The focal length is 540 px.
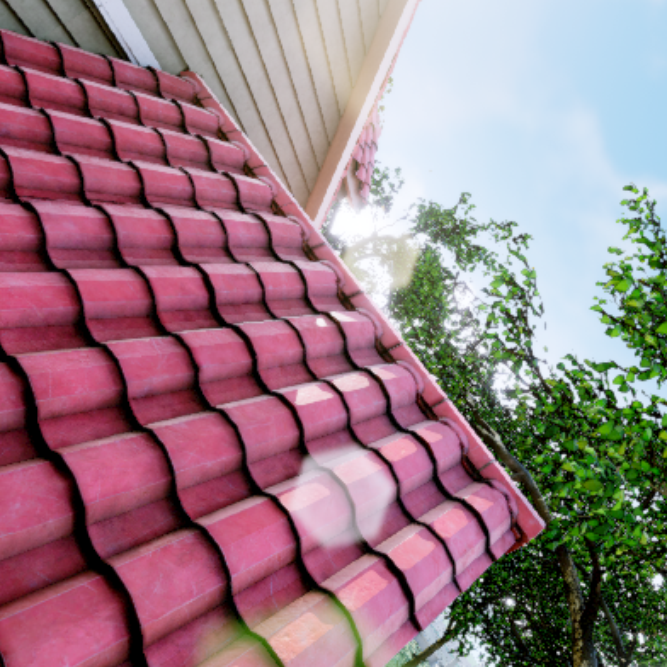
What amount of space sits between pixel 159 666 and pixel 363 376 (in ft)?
7.15

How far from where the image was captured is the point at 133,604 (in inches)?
83.4

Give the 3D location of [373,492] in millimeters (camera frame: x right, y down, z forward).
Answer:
(239, 933, 3123)

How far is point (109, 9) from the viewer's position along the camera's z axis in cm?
481

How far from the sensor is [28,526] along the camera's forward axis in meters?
2.17

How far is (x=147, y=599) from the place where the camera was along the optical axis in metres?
2.16

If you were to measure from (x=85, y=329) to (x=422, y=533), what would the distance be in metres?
2.21

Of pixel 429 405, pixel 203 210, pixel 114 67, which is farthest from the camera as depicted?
pixel 114 67

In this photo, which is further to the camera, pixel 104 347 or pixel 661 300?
pixel 661 300

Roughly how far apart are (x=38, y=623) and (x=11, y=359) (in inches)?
48.6

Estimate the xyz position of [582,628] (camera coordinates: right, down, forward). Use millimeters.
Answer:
(2916, 3454, 6037)

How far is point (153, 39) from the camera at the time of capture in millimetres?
5258

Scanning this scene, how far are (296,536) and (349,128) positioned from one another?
595cm

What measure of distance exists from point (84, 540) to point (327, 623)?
3.70 feet

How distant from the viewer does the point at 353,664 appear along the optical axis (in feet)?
8.07

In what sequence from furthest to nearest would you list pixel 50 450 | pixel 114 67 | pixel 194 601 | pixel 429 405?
1. pixel 114 67
2. pixel 429 405
3. pixel 50 450
4. pixel 194 601

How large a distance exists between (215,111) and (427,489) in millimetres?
4083

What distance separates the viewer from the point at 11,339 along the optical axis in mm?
2756

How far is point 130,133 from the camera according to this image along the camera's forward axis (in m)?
4.35

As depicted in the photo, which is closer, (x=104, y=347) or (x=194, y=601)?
(x=194, y=601)

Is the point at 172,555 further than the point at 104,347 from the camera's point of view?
No

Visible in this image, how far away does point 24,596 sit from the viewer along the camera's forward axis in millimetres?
2054

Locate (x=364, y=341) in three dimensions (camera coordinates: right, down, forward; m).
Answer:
(0.25, 0.07, 4.18)
